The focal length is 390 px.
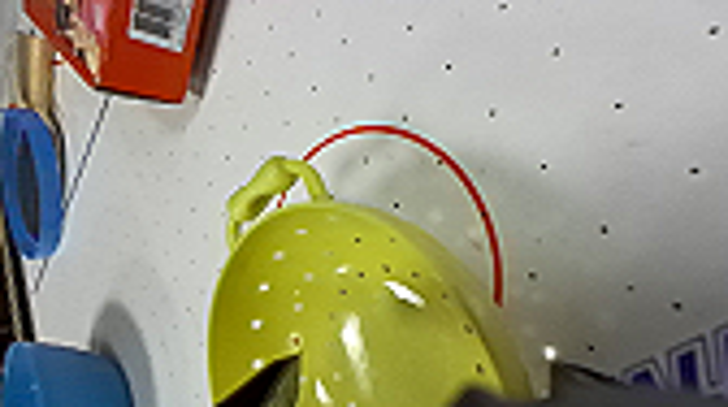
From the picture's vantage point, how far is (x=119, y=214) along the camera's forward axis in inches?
13.93

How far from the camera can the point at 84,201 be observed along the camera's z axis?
415mm

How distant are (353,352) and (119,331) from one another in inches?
11.70

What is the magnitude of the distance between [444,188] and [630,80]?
65mm

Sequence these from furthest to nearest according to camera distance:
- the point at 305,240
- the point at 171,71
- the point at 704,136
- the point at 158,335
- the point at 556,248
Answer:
the point at 158,335 → the point at 171,71 → the point at 305,240 → the point at 556,248 → the point at 704,136

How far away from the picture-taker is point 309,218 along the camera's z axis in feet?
0.419

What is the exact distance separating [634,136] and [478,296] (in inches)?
2.56

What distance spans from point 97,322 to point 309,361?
0.336 m

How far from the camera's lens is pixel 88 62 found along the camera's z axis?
0.722ft

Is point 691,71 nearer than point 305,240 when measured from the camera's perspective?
Yes

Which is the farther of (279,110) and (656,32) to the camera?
(279,110)

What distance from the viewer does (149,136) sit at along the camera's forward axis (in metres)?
0.312

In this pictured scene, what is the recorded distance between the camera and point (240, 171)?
23.3cm

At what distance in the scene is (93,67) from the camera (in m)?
0.217

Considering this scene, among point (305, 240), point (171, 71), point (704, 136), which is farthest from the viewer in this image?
point (171, 71)

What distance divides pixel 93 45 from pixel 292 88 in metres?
0.117

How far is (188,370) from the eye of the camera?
0.273 m

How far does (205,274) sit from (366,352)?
14.8 centimetres

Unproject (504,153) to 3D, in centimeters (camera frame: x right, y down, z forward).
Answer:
(4.8, -1.7, 13.2)

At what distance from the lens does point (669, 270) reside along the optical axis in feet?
0.342

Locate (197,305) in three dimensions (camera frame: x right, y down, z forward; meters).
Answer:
(-0.113, 0.069, 0.265)

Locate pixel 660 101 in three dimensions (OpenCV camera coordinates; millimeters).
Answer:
(80, -28, 105)
